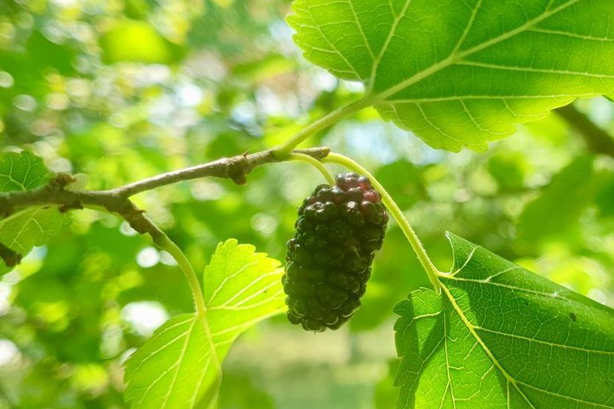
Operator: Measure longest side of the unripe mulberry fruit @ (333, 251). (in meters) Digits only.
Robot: 0.023
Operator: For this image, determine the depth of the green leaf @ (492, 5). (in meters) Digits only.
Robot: 0.112
